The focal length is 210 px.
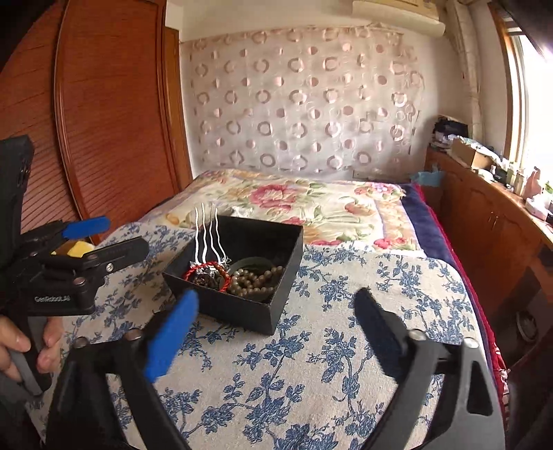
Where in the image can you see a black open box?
[283, 294]

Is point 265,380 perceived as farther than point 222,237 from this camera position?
No

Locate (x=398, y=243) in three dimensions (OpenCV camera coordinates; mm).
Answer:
(494, 39, 755)

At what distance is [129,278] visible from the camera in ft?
0.90

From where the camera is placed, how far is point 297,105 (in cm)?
168.3

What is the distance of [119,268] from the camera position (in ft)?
0.37

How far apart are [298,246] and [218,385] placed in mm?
175

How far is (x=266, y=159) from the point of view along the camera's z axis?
204.2 centimetres

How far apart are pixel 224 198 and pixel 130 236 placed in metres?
0.82

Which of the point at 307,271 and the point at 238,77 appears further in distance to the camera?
the point at 238,77

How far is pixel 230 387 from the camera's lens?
0.15m

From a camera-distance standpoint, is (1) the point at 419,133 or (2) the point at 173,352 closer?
(2) the point at 173,352

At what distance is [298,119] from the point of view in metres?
1.75

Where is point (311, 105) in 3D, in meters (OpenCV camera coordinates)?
(0.324, -1.152, 1.661)

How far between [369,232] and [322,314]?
69.7cm

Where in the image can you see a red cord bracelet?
(204, 268)

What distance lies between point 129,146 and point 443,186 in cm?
218.0

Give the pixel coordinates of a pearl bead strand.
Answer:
(254, 278)

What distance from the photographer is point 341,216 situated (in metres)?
0.94

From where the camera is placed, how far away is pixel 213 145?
6.738 feet

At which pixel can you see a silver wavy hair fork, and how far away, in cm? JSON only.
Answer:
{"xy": [204, 244], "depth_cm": 26.8}
